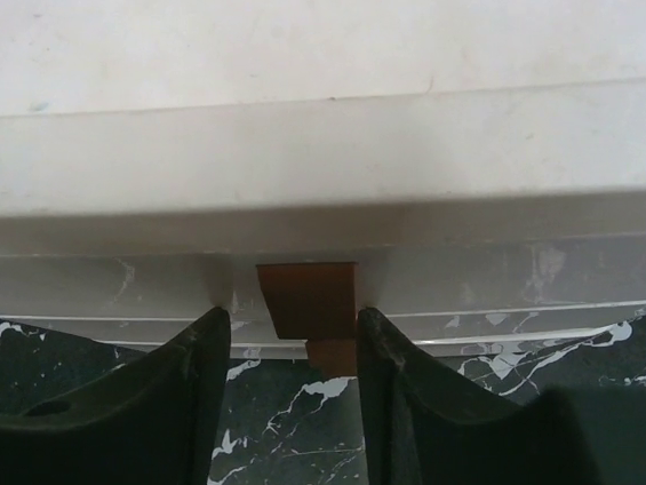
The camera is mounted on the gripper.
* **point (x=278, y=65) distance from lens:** 0.100 m
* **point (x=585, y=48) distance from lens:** 0.095 m
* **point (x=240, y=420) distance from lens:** 0.299 m
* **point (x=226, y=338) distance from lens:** 0.148 m
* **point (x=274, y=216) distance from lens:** 0.082 m
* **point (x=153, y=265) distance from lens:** 0.109 m
